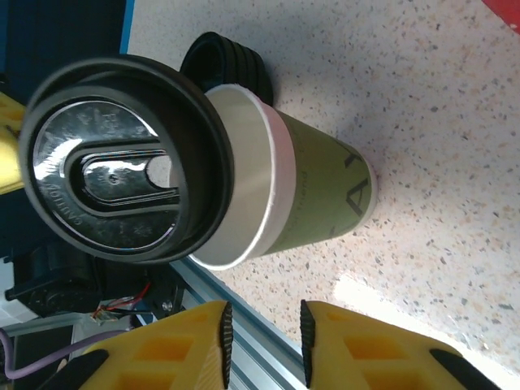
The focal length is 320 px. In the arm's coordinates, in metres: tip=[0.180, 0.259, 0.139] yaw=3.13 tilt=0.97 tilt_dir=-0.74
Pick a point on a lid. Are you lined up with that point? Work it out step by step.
Lid: at (103, 117)
Where the gripper would land if lowered vertically: (432, 276)
Error right in the picture: about -0.039 m
Error up in the picture: about 0.063 m
Picture right, in the arm's axes = (cos(yaw), sin(yaw)) = (cos(3.13), sin(3.13)) = (-1.000, 0.012)
Picture up, in the arm's axes = (-sin(yaw), cos(yaw)) = (-0.012, -1.000)
Move = error right * picture right + error up * picture up = -0.039 * (-1.000, 0.012) + 0.063 * (-0.012, -1.000) = (0.038, -0.063) m
New position = tip + move = (0.180, 0.259) + (0.038, -0.063) = (0.218, 0.196) m
Length of the move = sqrt(0.038^2 + (-0.063)^2) = 0.074 m
Lined up (within 0.02 m)? 0.074 >= 0.02, so no
